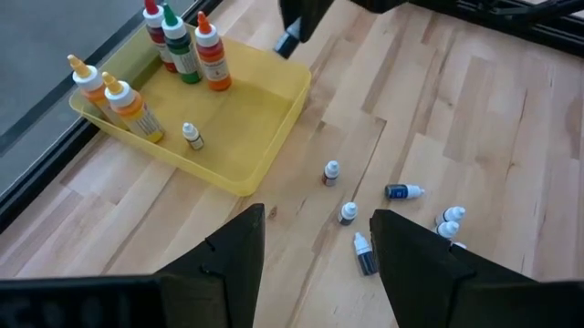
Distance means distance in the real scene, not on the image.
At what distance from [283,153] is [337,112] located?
105mm

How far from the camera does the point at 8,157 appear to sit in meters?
1.34

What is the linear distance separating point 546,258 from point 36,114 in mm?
1960

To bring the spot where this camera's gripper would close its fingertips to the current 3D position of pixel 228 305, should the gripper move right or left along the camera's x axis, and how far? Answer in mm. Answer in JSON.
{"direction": "left", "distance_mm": 24}

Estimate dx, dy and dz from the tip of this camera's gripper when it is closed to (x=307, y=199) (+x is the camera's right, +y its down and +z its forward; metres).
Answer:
(0.006, 0.023, 0.267)

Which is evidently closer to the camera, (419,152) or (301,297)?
(301,297)

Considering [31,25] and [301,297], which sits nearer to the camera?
[301,297]

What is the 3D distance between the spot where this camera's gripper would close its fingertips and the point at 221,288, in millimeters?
58

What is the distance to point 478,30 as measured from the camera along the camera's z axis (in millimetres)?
525

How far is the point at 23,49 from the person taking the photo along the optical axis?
1.63 m

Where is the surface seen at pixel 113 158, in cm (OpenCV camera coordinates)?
(-24.4, -1.2, 39.6)

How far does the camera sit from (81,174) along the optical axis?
384mm

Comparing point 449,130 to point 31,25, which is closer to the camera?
point 449,130

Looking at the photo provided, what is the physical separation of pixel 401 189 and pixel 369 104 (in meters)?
0.15

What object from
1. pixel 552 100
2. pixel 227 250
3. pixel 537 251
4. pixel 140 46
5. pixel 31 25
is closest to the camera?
pixel 227 250

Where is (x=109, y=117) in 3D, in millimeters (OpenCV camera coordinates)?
(-229, -60, 362)

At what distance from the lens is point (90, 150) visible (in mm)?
399

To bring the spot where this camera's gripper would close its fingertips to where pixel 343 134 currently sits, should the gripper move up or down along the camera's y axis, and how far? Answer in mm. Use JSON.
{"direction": "up", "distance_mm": 65}

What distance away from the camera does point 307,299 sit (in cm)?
32.5

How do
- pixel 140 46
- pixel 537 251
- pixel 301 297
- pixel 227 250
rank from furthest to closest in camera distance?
pixel 140 46
pixel 537 251
pixel 301 297
pixel 227 250

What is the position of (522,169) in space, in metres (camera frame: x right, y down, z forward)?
(0.313, 0.004, 0.402)

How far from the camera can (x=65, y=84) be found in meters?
1.53

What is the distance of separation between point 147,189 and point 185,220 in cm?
6.8

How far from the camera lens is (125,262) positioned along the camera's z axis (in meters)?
0.34

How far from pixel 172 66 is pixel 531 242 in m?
0.54

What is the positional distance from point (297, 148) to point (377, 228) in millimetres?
315

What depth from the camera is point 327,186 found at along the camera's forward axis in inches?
15.18
